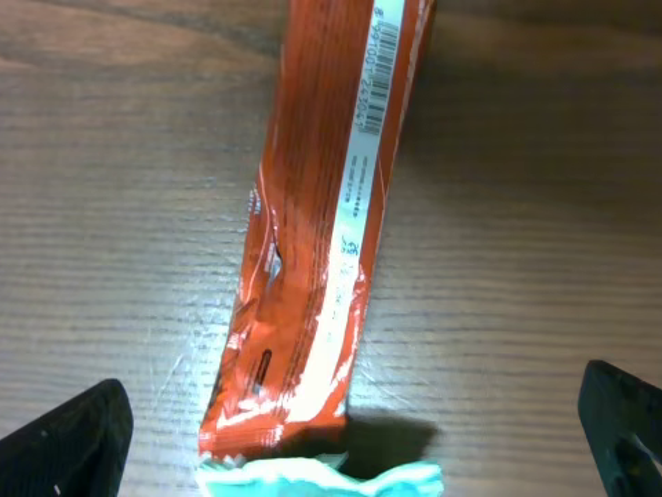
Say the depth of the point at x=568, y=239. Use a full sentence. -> Measured from the camera, the point at x=568, y=239 is 15.2 centimeters away.
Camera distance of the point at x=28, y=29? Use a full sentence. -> The z-distance from the camera to the point at x=28, y=29 is 15.3 centimeters.
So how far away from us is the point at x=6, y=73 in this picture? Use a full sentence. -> The z-distance from the camera to the point at x=6, y=73 is 15.6 centimeters.
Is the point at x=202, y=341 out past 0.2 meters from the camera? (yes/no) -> No
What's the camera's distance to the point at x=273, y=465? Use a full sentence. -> Relative to the camera, the point at x=273, y=465 sits at a depth of 15.4 centimeters.
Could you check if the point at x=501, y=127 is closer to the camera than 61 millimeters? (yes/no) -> No
